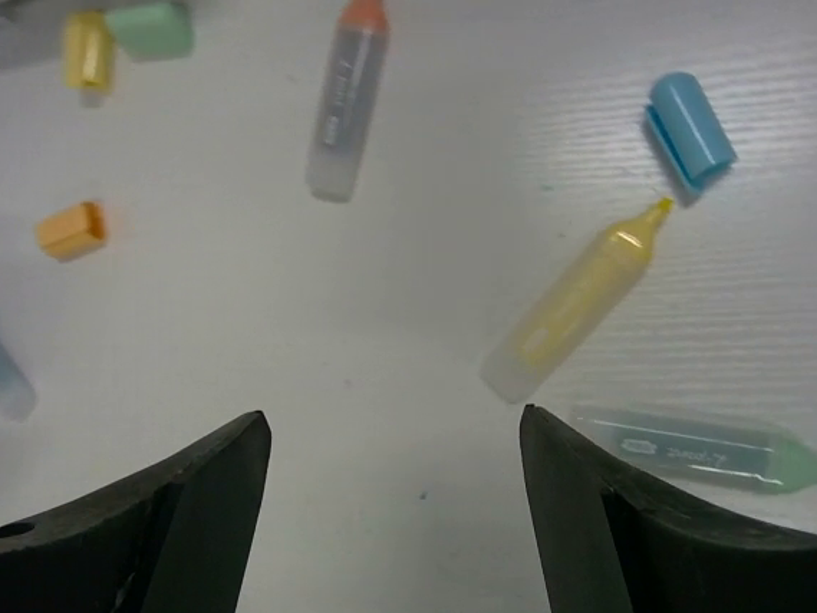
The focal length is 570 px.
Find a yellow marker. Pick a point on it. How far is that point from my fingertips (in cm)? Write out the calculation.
Where the fingertips would meet: at (393, 422), depth ~ 14.9 cm
Yellow marker: at (616, 259), depth ~ 23.7 cm
Forward = object depth - fingertip depth = 23.7 - 14.9 = 8.8 cm
Right of the fingertips ~ 9.0 cm
Down from the fingertips ~ -5.7 cm
Distance = sqrt(forward**2 + right**2 + down**2) = sqrt(8.8**2 + 9.0**2 + (-5.7)**2) = 13.8 cm
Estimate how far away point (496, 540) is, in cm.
26.6
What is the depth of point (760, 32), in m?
0.220
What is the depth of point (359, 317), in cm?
28.3
